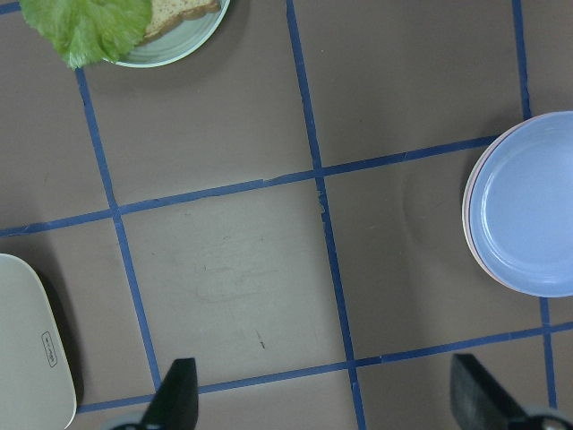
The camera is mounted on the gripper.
The depth at pixel (192, 303) is 50cm.
The depth of pixel (91, 176) is 48cm.
The actual distance between pixel (20, 280) and pixel (192, 303) is close to 19cm.
Pixel (20, 280) sits 47cm from the camera.
